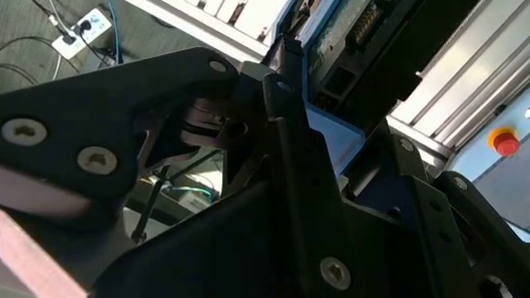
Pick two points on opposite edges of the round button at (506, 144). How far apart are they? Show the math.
True size ≈ 3.1 cm
Endpoints: (493, 144), (519, 144)
Size in pixels = 519 - 493 = 26 px
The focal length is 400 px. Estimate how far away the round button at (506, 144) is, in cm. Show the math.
Distance from the camera = focal length × true size / size in pixels = 400 × 3.1 / 26 = 47.7 cm
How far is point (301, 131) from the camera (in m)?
0.10
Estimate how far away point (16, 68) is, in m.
1.46
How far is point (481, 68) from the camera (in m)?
0.51
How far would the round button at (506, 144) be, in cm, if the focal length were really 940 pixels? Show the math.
Distance from the camera = focal length × true size / size in pixels = 940 × 3.1 / 26 = 112.1 cm
